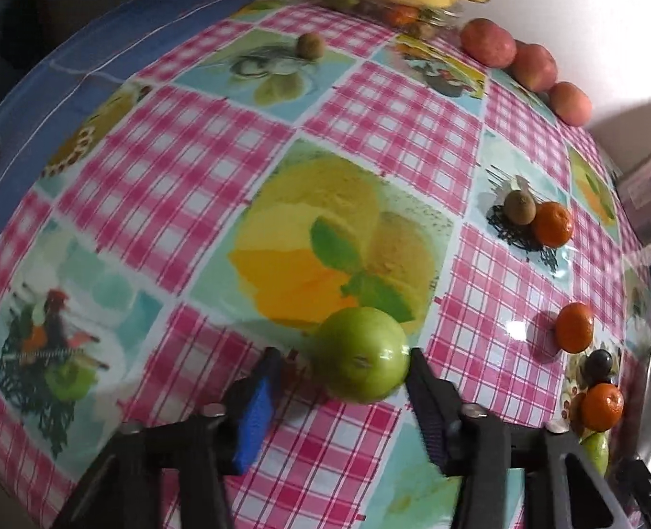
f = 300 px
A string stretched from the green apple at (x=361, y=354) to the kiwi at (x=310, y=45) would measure 23.7 centimetres.
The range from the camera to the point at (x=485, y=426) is 6.0 centimetres.
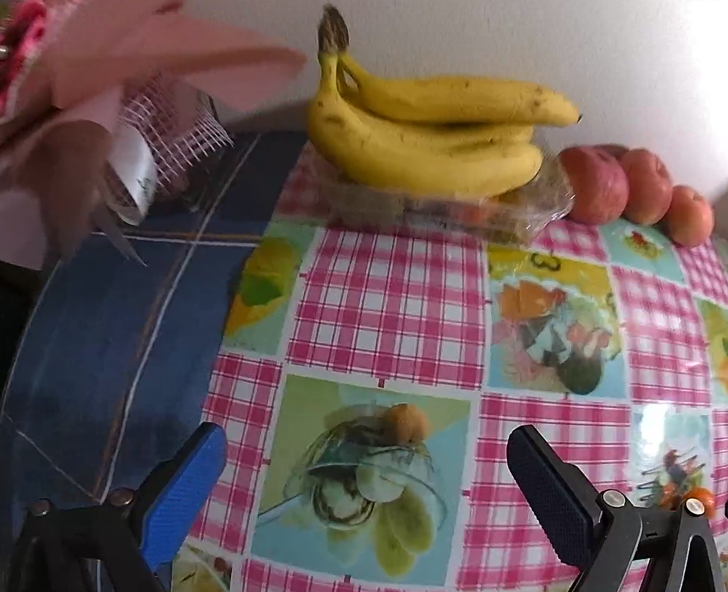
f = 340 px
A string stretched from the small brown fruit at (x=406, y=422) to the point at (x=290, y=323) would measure 9.8 centimetres.
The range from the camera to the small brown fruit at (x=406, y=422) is 16.4 centimetres.
